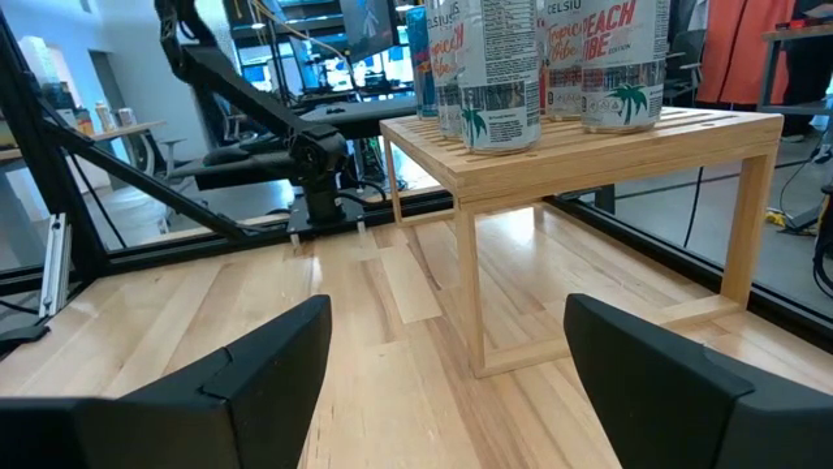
> how far to strafe and how far to raise or lower to aim at the can near (626, 24)
Answer in a sentence.
13.5 cm to the right and 9.1 cm up should do it.
> Advance the TCP 10 cm along its approach direction: would it remain short of the can near (626, 24)? Reply YES or NO.
YES
